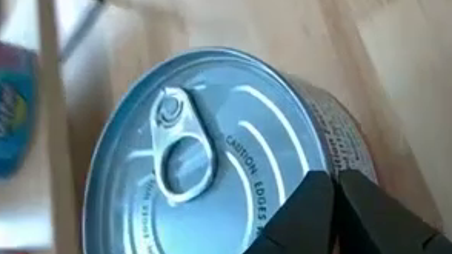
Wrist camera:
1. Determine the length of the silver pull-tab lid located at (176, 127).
It comes to about 3.1cm.
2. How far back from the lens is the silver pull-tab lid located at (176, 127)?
Roughly 13.8cm.
